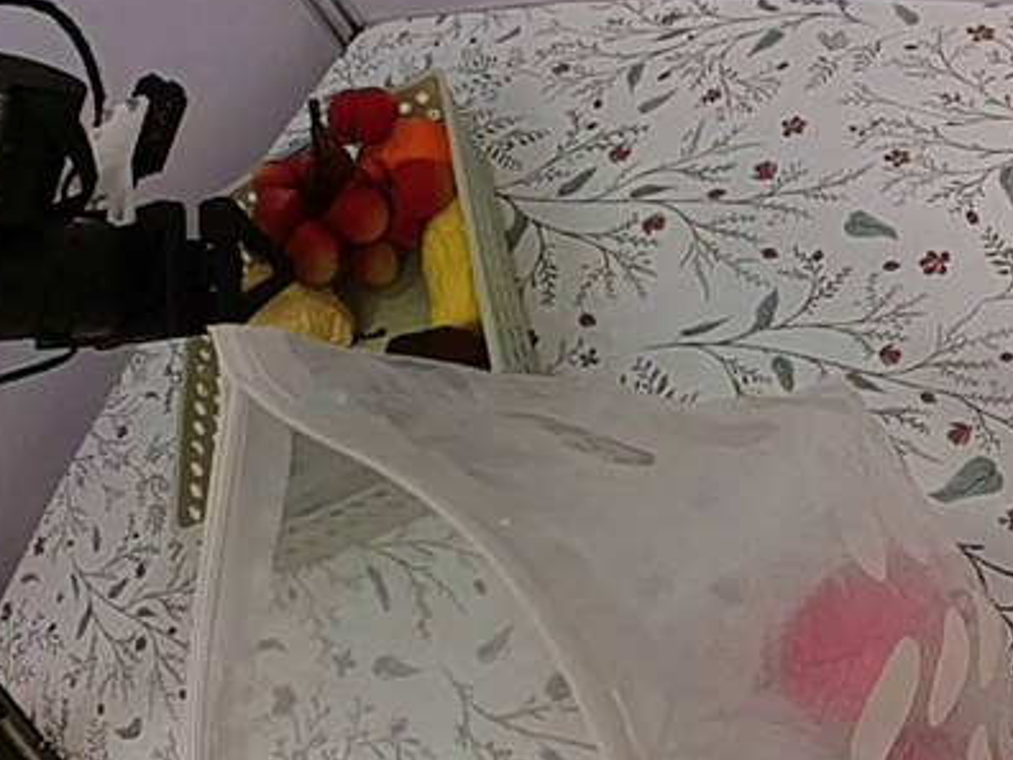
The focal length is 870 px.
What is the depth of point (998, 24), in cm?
50.9
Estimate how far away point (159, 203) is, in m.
0.373
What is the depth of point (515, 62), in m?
0.677
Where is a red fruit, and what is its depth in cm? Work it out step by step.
Location: (323, 259)
Edges: (304, 221), (325, 282)
Size in pixels = √((325 − 304)² + (282 − 221)²) = 65 px
Physical size ≈ 4.1 cm
Distance from the camera = focal length × physical size / size in pixels = 870 × 4.1 / 65 = 54.9 cm
